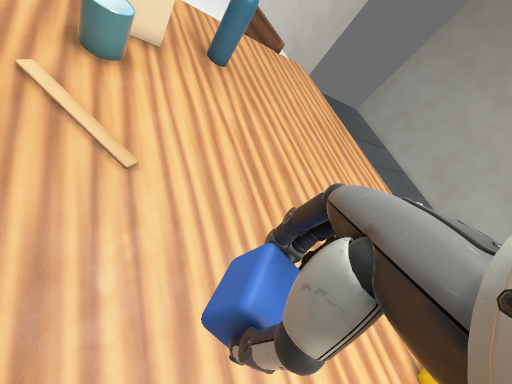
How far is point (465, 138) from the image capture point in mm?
4074

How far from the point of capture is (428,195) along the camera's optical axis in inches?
175.22

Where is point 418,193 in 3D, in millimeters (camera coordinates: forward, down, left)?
(4440, 27, -2933)

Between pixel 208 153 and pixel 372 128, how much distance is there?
559.4 cm

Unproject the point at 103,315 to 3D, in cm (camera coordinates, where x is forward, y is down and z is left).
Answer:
(24.4, 12.3, 15.1)

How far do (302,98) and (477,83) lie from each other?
473.9 cm

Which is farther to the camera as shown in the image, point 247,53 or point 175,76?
point 247,53

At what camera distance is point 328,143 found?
0.853 m

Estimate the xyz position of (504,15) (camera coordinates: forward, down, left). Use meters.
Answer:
(3.759, -2.697, -3.797)

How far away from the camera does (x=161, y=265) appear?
0.994ft

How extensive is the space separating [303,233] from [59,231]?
26.7cm

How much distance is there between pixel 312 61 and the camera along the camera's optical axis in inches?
138.93

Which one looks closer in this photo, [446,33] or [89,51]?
[89,51]

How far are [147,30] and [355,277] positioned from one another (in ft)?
2.208

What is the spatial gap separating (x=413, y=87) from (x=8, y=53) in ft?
18.909

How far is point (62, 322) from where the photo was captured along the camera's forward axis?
0.225 metres

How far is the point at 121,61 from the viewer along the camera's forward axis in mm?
485

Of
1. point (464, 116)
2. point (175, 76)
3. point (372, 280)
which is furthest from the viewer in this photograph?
point (464, 116)

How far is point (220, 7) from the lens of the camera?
1.624 meters

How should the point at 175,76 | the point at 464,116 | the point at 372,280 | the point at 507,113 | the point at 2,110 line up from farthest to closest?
the point at 464,116 → the point at 507,113 → the point at 175,76 → the point at 2,110 → the point at 372,280

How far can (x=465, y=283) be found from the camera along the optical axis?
47 mm

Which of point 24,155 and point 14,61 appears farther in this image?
point 14,61

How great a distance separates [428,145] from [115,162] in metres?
5.363
